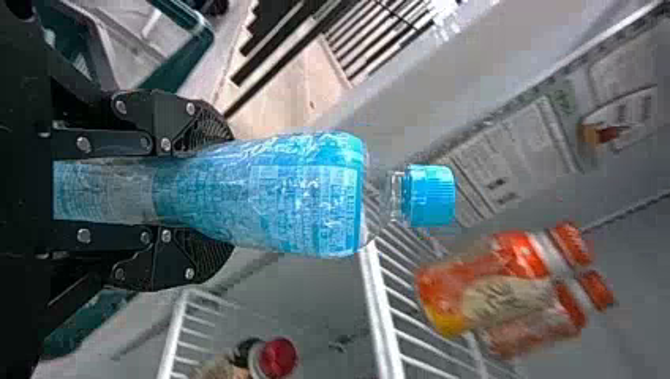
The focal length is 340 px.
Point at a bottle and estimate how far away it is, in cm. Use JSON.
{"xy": [489, 286], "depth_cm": 25.6}
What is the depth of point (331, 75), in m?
2.922
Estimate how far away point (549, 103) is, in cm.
32.0
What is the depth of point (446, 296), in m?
0.270
